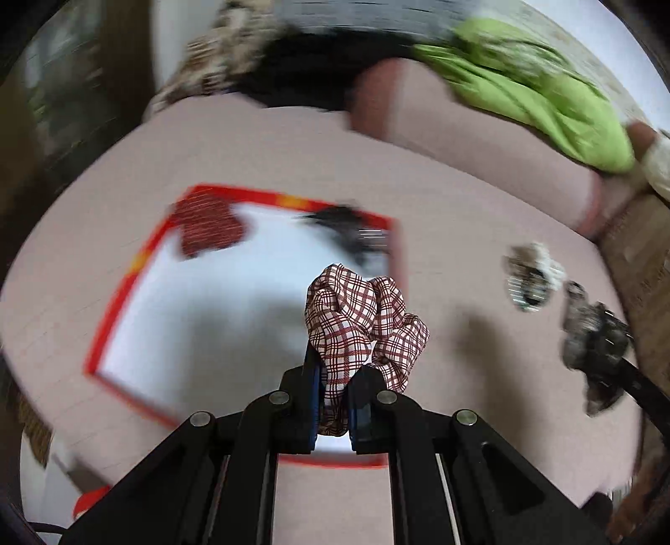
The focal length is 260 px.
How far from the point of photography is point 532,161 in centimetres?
44.7

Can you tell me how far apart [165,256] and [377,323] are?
0.824 feet

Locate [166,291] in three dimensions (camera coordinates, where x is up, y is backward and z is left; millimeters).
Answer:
(-11, -224, 171)

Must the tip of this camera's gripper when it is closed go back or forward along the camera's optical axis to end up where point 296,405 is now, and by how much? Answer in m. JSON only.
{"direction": "back", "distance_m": 0.053}

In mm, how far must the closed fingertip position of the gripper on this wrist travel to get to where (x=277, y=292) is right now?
131

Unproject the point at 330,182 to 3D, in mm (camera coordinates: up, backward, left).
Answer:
(152, -379, 4)

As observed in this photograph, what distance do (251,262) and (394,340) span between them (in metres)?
0.193

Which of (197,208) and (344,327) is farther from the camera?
(197,208)

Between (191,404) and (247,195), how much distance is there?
0.242 metres

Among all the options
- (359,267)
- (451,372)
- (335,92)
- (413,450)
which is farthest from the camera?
(335,92)

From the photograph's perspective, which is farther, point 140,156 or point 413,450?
point 140,156

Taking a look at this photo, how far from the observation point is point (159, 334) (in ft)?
0.652

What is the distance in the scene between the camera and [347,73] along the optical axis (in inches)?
18.51

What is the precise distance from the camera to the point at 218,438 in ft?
0.201

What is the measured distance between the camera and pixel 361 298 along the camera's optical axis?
4.58 inches

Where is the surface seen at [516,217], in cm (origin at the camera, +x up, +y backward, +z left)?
(13.5, -43.9, -39.2)

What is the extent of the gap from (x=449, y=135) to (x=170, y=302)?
0.614 m

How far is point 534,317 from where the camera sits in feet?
0.978

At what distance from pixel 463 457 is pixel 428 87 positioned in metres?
0.644

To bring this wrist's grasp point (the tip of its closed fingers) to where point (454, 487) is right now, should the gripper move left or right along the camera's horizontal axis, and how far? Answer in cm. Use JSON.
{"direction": "right", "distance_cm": 3.0}

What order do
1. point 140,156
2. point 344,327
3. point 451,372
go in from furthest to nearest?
point 140,156
point 451,372
point 344,327

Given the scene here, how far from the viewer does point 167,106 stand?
51.3cm

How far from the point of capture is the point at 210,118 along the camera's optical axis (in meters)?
0.457

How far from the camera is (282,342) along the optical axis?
0.719 ft

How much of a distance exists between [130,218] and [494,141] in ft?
2.400

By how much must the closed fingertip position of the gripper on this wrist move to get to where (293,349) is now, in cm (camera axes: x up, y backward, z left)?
(-2.5, -8.7, 3.4)

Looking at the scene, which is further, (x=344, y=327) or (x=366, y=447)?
(x=344, y=327)
